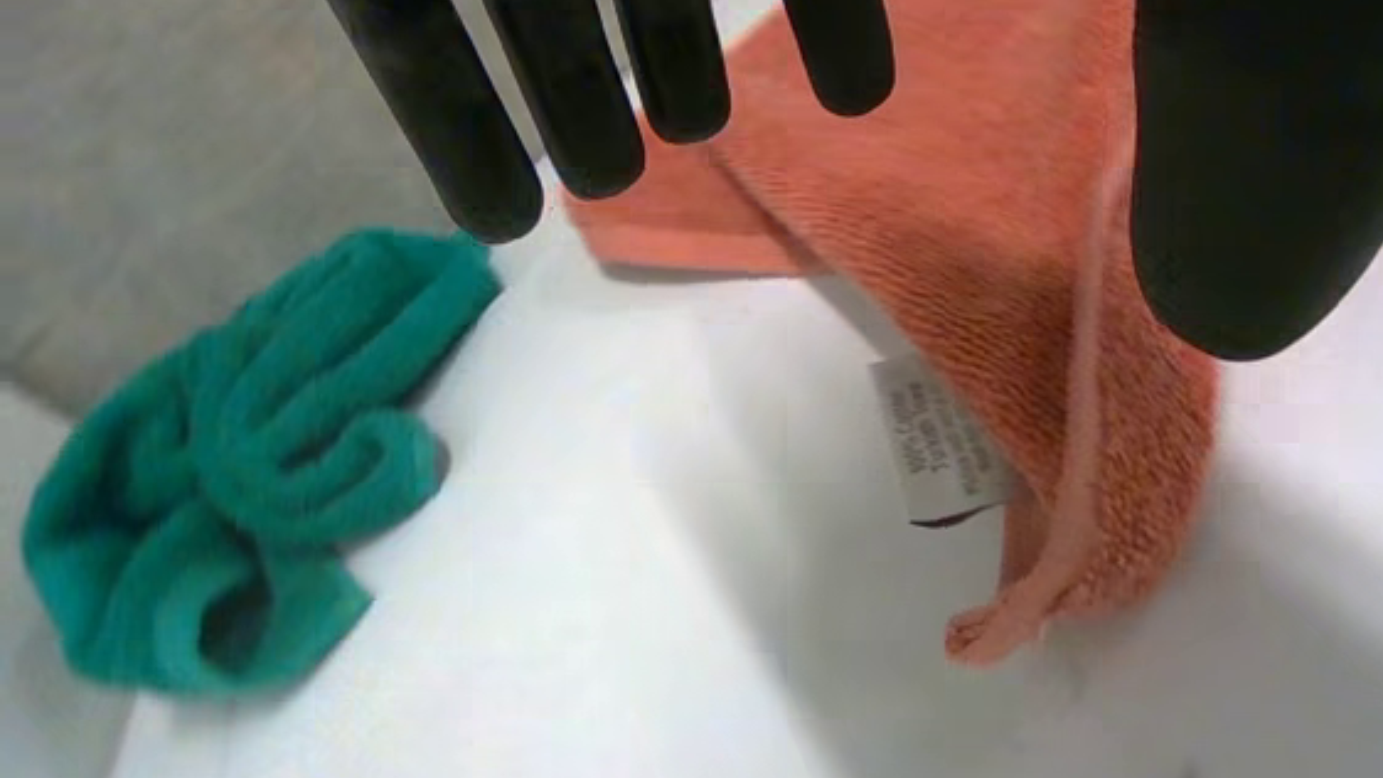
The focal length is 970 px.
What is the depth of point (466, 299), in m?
0.480
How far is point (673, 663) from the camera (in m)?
0.226
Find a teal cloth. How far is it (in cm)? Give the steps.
Pixel: (193, 513)
Edge pixels: (122, 685), (386, 232)
Span in the image = √((386 - 122)² + (685 - 232)²) = 524 px
Physical span ≈ 22.9 cm
Depth = focal length · physical span / span in the image = 970 · 22.9 / 524 = 42.4 cm
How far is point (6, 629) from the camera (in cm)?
44.6
